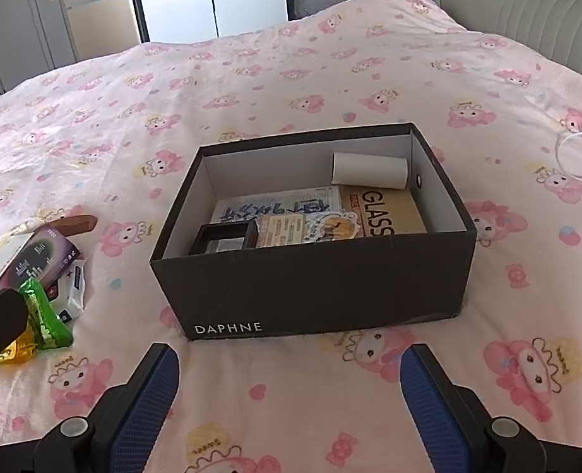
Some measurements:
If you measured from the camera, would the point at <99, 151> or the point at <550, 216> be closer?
the point at <550, 216>
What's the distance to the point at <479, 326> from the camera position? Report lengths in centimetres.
34.6 centimetres
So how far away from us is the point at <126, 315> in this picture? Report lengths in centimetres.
42.2 centimetres
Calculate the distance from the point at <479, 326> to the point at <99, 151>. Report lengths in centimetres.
75.9 centimetres
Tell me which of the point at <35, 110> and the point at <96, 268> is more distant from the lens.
the point at <35, 110>
